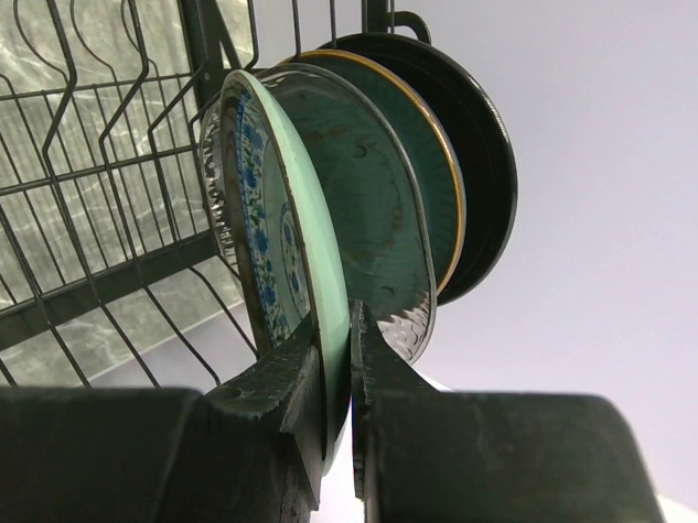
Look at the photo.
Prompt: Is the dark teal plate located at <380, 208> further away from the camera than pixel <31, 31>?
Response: no

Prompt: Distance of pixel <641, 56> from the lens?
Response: It's roughly 25.1cm from the lens.

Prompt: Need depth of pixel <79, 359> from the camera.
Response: The depth is 41.4cm.

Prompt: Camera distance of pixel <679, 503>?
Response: That's 33.0cm.

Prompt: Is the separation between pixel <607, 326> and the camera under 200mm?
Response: no

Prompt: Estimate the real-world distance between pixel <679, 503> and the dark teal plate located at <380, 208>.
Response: It comes to 35.6cm.

